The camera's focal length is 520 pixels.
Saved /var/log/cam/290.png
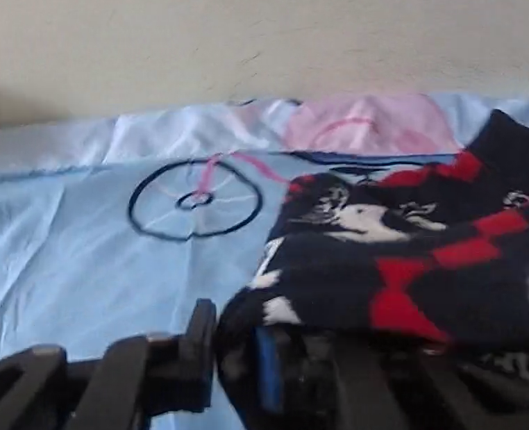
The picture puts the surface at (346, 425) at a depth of 2.8 inches.
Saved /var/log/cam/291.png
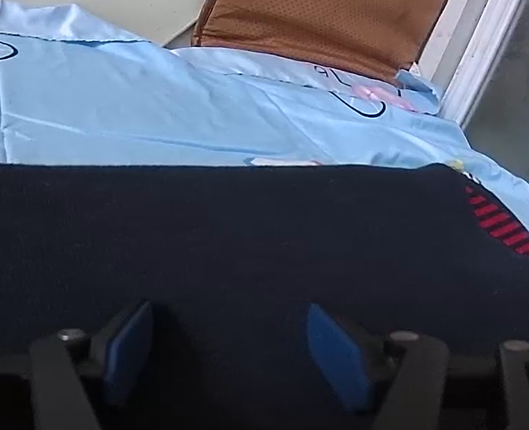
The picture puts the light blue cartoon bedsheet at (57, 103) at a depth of 12.3 inches.
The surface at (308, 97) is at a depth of 20.2 inches.
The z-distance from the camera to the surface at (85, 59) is 16.0 inches.
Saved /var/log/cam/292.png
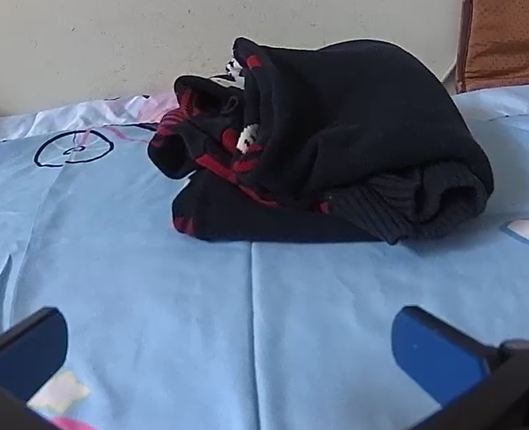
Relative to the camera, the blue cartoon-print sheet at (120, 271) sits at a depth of 11.2 inches.
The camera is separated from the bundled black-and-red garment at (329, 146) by 11.6 inches.
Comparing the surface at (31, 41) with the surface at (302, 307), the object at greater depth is the surface at (31, 41).
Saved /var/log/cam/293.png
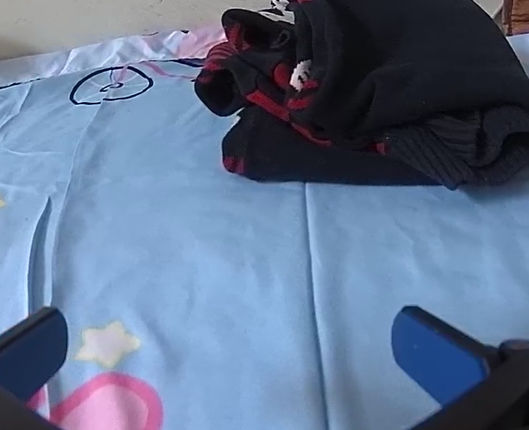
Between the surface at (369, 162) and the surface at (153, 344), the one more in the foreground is the surface at (153, 344).
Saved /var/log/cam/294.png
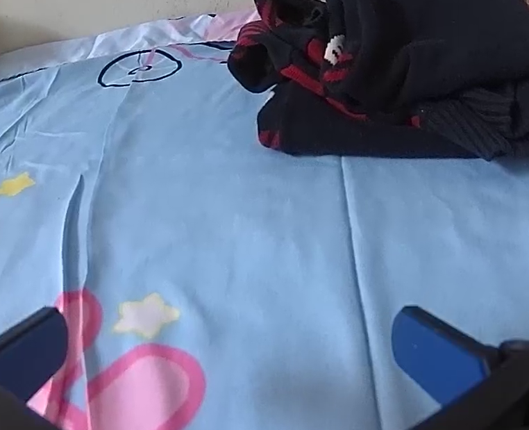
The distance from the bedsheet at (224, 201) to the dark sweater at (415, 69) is 4.9 inches.
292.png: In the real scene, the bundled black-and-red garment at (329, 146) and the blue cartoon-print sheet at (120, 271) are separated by 5.4 inches, point to point.
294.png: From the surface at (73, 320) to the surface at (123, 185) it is 4.0 inches.
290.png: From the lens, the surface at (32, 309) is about 8.8 inches away.
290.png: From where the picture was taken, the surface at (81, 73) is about 13.9 inches away.
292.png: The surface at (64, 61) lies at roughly 20.1 inches from the camera.
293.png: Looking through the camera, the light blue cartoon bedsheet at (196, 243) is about 10.0 inches away.
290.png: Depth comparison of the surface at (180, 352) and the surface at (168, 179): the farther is the surface at (168, 179).
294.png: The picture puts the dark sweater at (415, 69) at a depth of 10.4 inches.
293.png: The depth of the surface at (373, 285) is 8.8 inches.
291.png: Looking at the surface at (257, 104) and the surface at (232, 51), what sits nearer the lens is the surface at (257, 104).
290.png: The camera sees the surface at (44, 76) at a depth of 13.9 inches.
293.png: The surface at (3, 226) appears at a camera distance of 10.9 inches.
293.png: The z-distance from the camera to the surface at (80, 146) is 13.6 inches.
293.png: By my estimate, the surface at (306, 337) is 8.0 inches from the camera.
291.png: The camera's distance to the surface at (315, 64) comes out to 24.7 inches.
